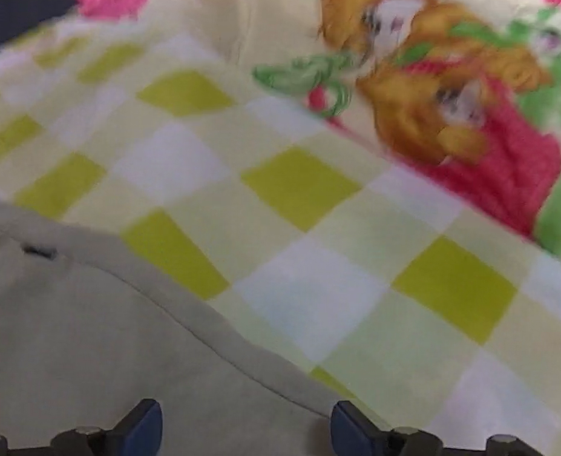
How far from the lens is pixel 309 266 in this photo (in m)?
0.224

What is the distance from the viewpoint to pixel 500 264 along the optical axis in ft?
0.739

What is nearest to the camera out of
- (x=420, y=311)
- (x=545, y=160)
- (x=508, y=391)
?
(x=508, y=391)

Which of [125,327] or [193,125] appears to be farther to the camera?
[193,125]

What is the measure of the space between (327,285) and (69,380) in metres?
0.126

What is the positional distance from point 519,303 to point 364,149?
0.466 ft

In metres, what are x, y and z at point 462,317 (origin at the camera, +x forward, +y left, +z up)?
(0.202, -0.088, -0.040)

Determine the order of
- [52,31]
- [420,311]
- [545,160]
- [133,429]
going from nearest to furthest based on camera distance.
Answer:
1. [133,429]
2. [420,311]
3. [545,160]
4. [52,31]

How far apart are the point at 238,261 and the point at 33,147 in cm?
18.4

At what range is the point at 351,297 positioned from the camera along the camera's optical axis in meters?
0.211

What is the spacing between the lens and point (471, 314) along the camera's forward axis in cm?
20.3

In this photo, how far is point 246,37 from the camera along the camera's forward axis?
0.428m

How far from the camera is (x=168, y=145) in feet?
0.850

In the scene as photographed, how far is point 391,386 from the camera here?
7.03 inches

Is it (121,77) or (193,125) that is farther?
(121,77)

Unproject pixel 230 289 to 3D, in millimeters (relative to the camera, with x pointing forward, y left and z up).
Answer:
(208, 23, -28)

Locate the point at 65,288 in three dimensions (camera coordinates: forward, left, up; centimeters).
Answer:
(19.0, 9.9, -2.6)

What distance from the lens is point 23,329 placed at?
0.583 ft

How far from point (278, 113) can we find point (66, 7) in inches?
17.23

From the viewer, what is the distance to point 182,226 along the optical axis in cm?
22.1

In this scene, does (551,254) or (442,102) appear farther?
(442,102)

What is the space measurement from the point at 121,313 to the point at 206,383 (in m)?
0.047

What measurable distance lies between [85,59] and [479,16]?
0.384 metres
